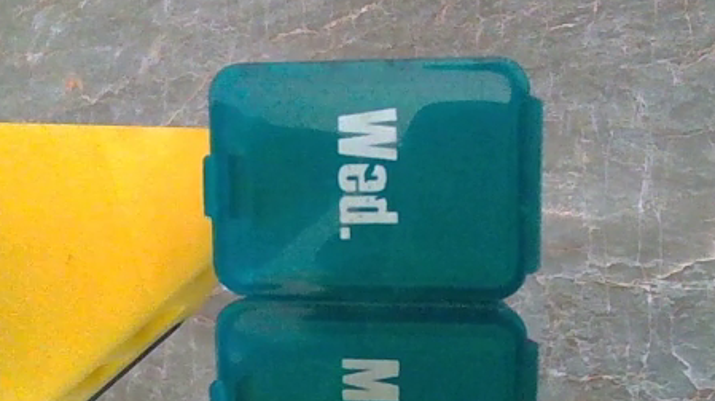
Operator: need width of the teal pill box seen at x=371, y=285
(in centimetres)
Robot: My estimate is 3 cm.
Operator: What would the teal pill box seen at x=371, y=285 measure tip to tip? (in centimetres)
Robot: Maybe 4 cm.
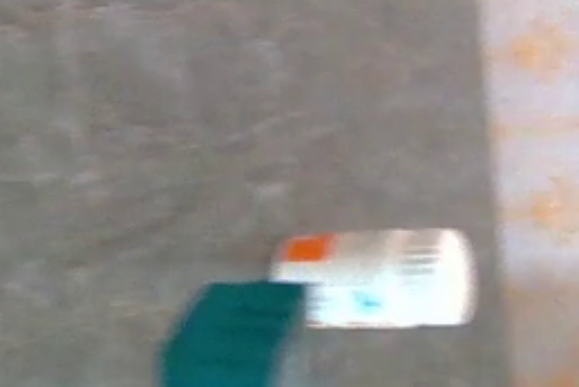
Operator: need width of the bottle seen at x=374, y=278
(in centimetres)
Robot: My estimate is 4 cm.
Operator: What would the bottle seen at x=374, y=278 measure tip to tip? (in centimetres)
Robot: Maybe 9 cm.
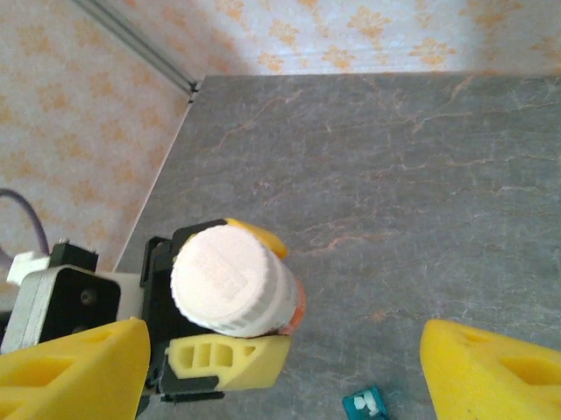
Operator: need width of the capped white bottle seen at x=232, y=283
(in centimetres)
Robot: My estimate is 4 cm.
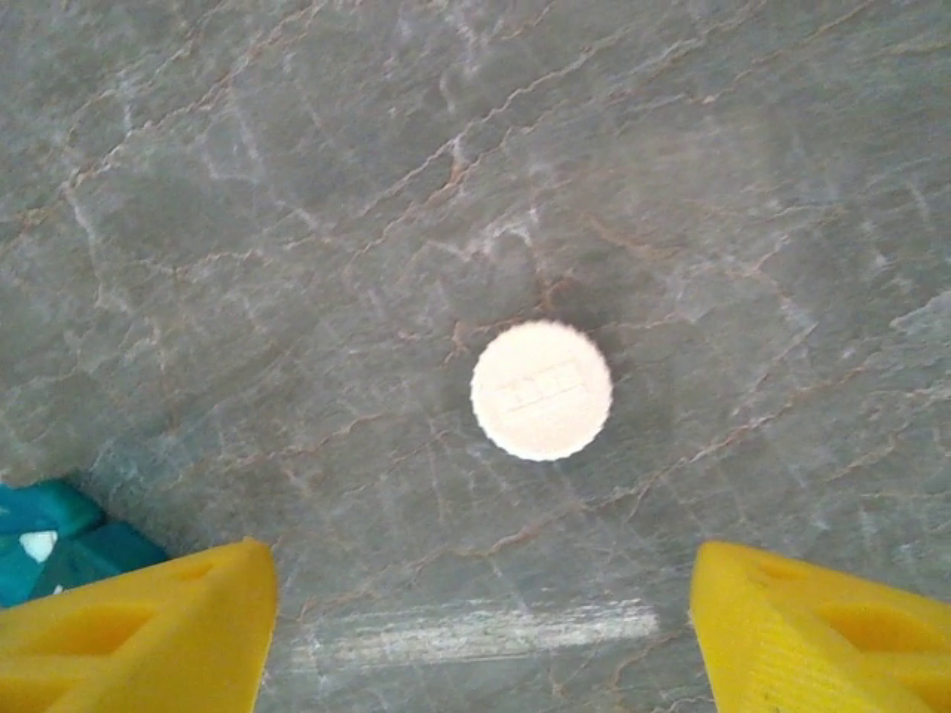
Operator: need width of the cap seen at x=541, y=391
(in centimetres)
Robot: My estimate is 4 cm.
